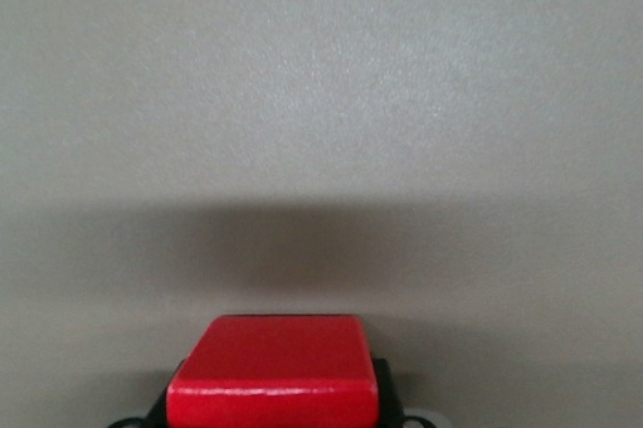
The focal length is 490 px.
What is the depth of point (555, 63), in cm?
14.6
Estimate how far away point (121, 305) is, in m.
0.15
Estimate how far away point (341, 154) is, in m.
0.15
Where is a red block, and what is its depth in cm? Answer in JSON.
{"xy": [274, 405], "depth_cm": 11.1}
